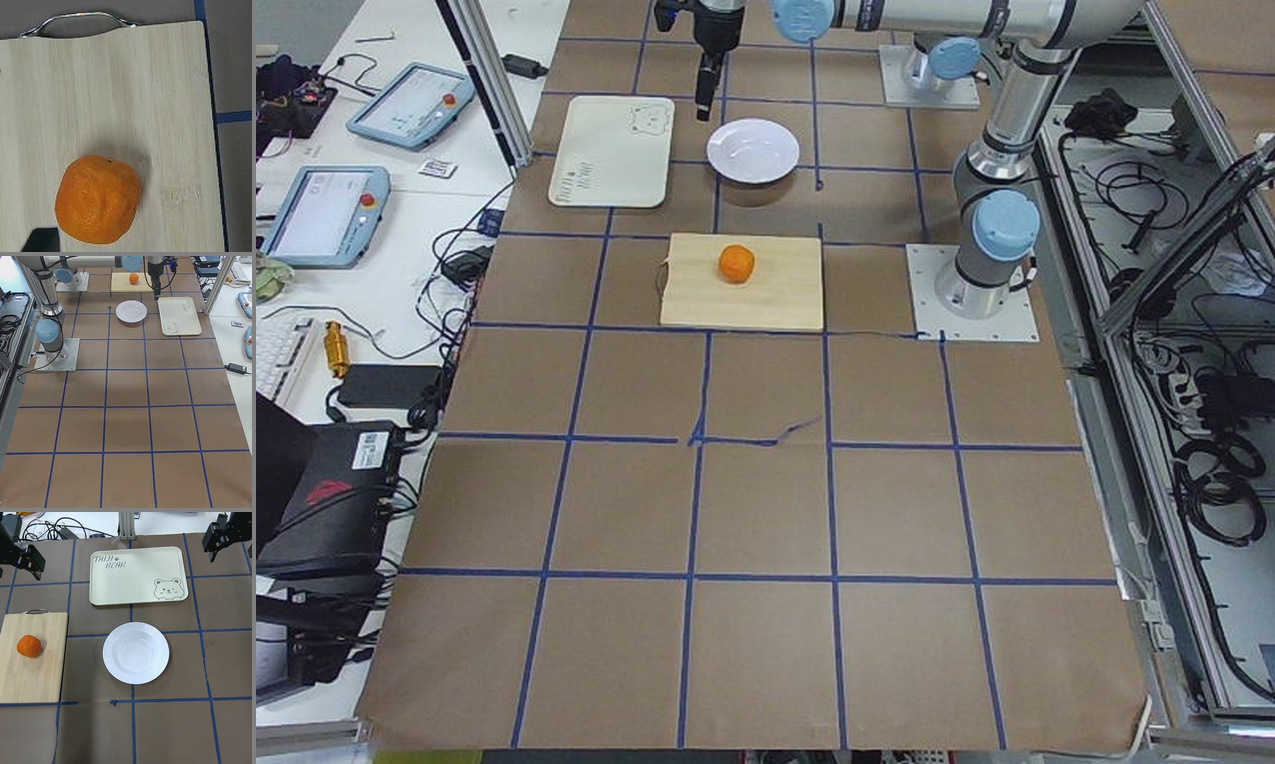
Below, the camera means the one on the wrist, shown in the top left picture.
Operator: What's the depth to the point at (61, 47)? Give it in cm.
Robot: approximately 49.2 cm
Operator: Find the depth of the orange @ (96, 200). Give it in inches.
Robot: approximately 17.3 in
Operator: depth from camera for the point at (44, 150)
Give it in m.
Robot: approximately 0.505 m
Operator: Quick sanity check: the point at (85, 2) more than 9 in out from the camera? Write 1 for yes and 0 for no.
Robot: 1
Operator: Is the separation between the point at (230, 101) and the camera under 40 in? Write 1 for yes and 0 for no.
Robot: 1
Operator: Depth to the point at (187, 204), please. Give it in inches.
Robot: approximately 19.4 in
